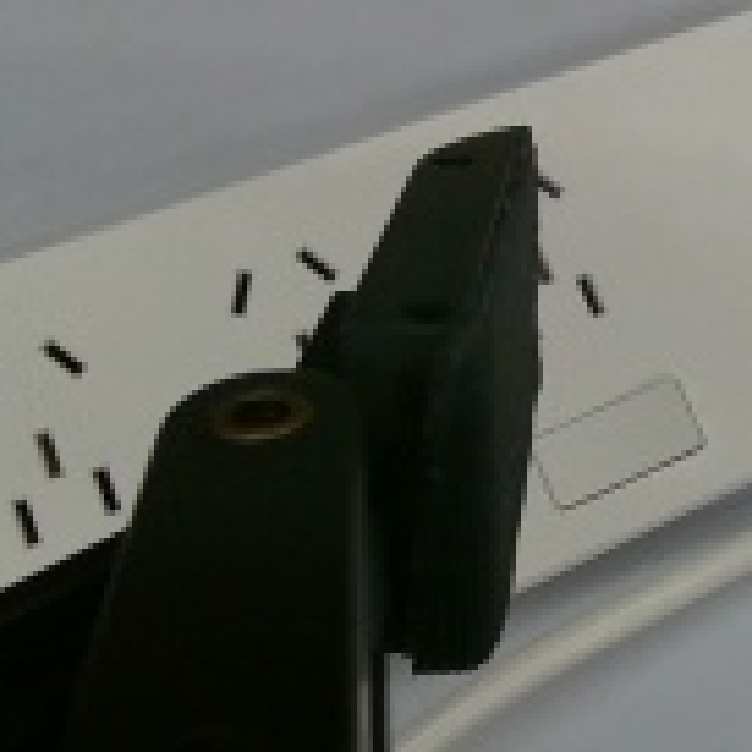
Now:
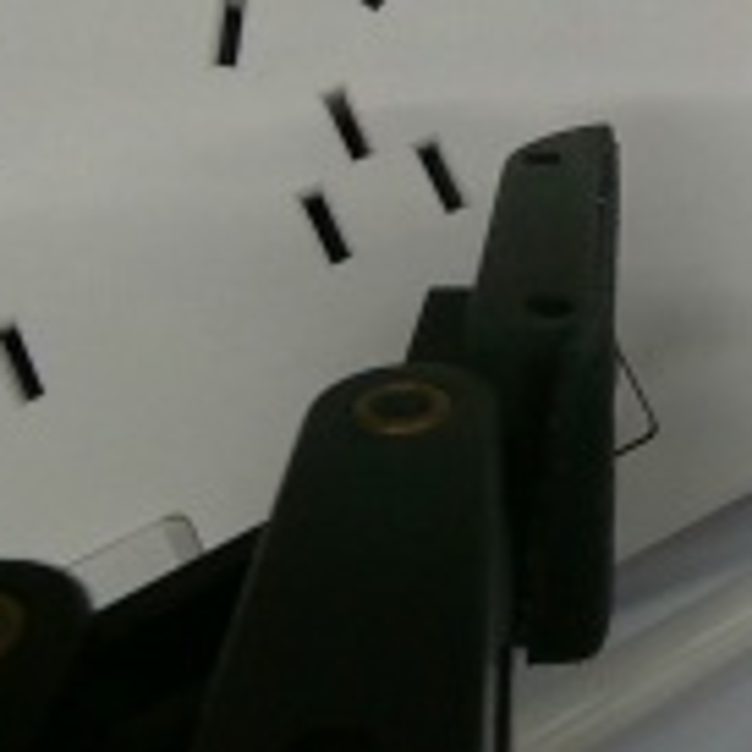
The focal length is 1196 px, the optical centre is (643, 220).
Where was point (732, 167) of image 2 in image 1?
[750, 298]
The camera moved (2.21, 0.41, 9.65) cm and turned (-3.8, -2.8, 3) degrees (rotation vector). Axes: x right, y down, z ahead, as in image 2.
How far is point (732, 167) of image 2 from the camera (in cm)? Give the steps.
In image 1: (750, 298)
Lens distortion: small
Corrected for the turn = (750, 298) rotated by (3.8, 2.8, -3) degrees = (811, 212)
Shift in x = 811 - 732 = 79 px
Pixels from centre = 811 - 643 = 168 px
Depth = (focal length * move right - pixels from centre * move ahead) / shift = (1196 * 2.21 - 168 * 9.65) / 79 = (2643.16 - 1621.2) / 79 = 1021.96 / 79 = 12.9 cm
